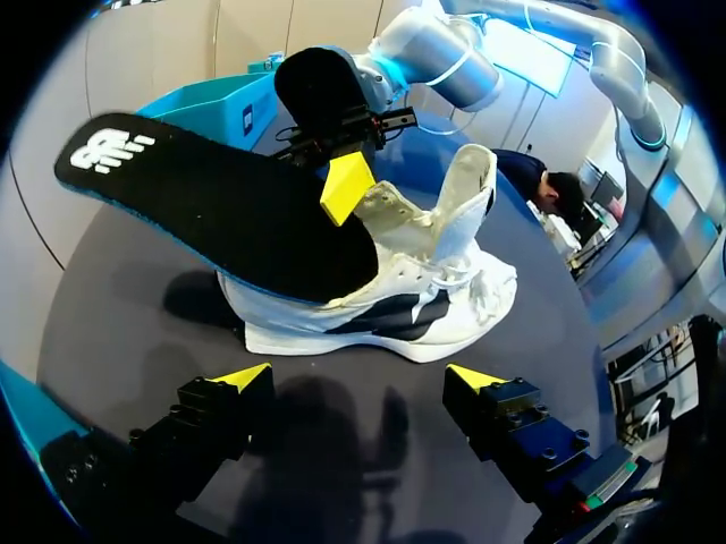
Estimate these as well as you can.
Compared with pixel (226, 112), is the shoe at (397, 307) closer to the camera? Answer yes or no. yes
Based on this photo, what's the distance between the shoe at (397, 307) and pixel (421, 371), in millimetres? 88
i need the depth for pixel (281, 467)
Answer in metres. 0.139
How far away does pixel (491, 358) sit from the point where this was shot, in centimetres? 22.7
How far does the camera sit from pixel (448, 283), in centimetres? 16.6
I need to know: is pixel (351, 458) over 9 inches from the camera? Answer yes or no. no
